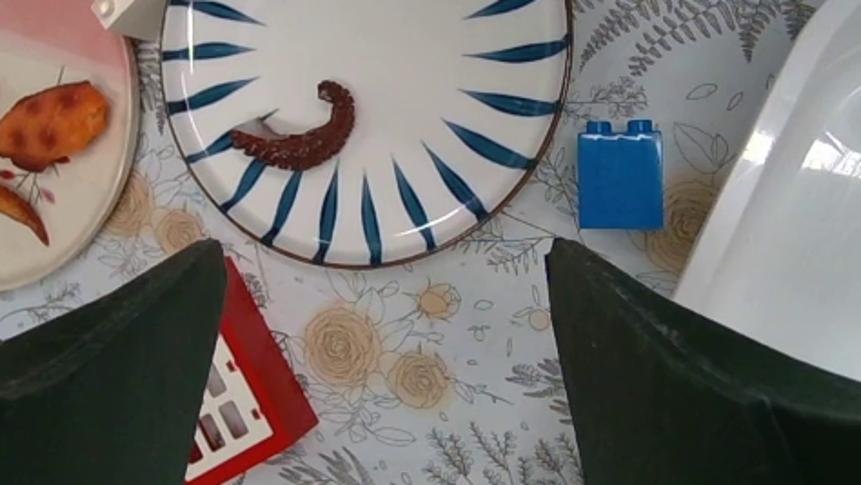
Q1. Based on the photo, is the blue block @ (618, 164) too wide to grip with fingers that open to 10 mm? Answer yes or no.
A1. yes

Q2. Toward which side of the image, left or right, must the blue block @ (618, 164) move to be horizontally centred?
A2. left

